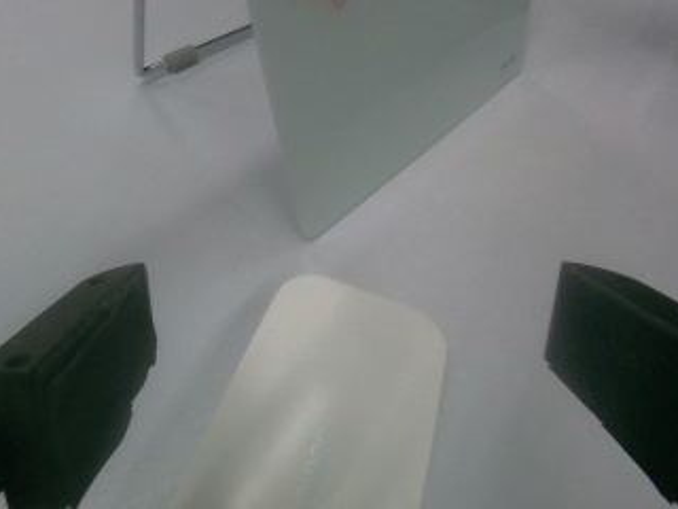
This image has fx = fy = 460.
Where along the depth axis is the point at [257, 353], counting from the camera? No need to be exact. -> That's 17 cm.
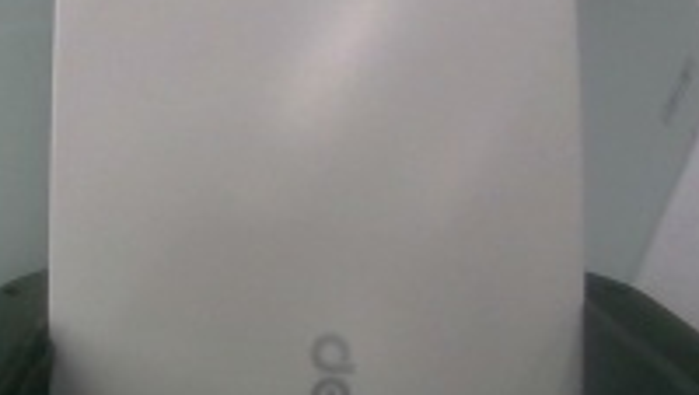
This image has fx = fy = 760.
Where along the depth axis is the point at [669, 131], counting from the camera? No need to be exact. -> That's 21 cm.
